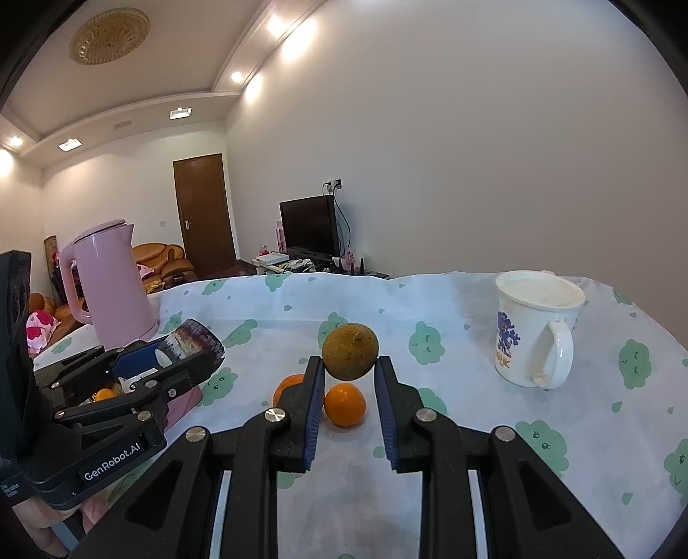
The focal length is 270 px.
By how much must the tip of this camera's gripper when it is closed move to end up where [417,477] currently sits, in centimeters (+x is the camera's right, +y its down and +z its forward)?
(4.9, 9.3, 2.1)

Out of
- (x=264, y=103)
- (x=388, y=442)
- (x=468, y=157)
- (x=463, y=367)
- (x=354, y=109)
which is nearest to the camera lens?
(x=388, y=442)

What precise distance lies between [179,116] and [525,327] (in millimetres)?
4762

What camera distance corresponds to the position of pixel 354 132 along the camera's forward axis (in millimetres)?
1516

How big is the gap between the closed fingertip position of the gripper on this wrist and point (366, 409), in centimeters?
11.7

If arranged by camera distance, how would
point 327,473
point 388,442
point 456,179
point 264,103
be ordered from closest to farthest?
point 388,442 < point 327,473 < point 456,179 < point 264,103

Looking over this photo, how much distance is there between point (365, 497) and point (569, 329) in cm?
21.7

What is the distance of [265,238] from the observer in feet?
10.18

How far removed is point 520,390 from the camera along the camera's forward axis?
20.8 cm

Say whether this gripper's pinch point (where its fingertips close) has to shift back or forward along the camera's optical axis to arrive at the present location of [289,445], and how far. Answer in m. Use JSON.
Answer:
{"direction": "back", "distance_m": 0.061}

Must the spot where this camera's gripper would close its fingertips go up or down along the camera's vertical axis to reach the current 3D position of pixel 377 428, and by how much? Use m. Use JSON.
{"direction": "down", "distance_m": 0.075}

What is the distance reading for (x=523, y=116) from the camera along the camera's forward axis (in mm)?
734

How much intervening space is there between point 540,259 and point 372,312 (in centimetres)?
98.8

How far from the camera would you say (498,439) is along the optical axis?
6.0 cm

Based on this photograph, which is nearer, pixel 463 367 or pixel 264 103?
pixel 463 367

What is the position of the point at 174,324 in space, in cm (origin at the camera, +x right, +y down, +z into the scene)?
(-32.2, 5.6, 41.8)

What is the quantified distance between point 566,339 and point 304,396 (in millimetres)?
205

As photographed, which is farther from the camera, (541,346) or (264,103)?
(264,103)

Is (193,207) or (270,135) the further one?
(193,207)

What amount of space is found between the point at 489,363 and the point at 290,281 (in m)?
0.31

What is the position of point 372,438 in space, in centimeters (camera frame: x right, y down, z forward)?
(2.1, 11.6, 19.1)

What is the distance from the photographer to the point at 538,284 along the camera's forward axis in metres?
0.22

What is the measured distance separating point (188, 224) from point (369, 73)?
3.65 metres

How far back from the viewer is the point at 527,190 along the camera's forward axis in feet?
2.83

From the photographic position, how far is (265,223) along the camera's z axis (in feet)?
9.82

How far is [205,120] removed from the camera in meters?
3.31

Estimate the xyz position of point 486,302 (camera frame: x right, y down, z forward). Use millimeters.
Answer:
(186, 9, 318)
